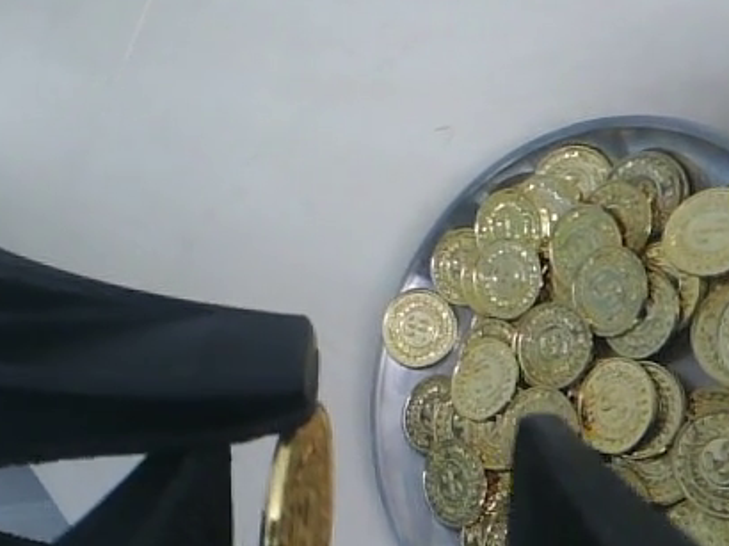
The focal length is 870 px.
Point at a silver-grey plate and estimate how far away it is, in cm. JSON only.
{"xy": [717, 160], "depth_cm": 31.2}
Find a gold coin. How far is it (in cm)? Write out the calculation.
Position in the image: (420, 322)
Edges: (420, 290), (420, 367)
Apparent span = 367 - 290 = 77 px
Physical span ≈ 3.4 cm
Distance = focal length × physical span / apparent span = 870 × 3.4 / 77 = 38.4 cm
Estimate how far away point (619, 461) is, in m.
0.312
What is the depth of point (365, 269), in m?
0.451
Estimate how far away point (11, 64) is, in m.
1.002
